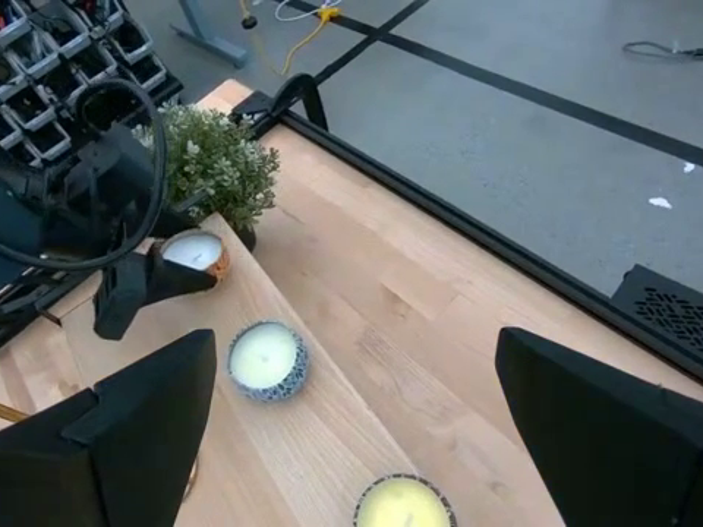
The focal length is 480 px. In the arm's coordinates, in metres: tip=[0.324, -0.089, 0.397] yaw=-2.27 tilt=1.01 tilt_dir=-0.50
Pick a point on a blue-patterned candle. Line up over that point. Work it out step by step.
Blue-patterned candle: at (264, 363)
Going straight down, the gripper lands at: (438, 505)
Gap right in the image ≈ -0.115 m
Gap up in the image ≈ 0.102 m
Image right, in the arm's axes = (cos(yaw), sin(yaw)) = (cos(-2.27), sin(-2.27)) = (-0.644, -0.765)
Image up, in the arm's axes = (-sin(yaw), cos(yaw)) = (0.765, -0.644)
Move = gap right × image right + gap up × image up = -0.115 × (-0.644, -0.765) + 0.102 × (0.765, -0.644) = (0.152, 0.022) m
Target = tip + move = (0.324, -0.089) + (0.152, 0.022) = (0.476, -0.067) m
Length of the move = √(0.152² + 0.022²) = 0.154 m
Lined up before moving (within 0.02 m)? 0.154 ≥ 0.02, so no
